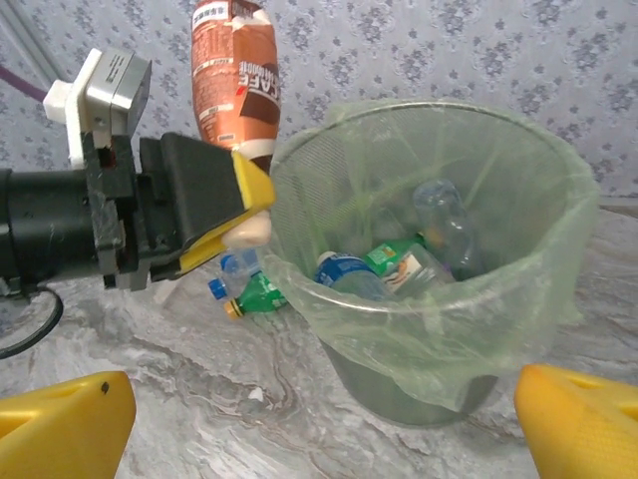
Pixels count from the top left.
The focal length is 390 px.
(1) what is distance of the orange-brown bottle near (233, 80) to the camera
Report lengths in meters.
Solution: 0.249 m.
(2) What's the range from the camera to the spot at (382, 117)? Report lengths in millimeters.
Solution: 413 mm.
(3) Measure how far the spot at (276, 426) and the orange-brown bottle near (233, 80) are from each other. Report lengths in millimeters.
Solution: 410 mm.
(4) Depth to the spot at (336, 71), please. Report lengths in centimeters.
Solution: 63.6 cm.
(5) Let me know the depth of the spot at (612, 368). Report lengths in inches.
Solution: 17.8 in.
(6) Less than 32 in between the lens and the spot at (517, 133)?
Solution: Yes.
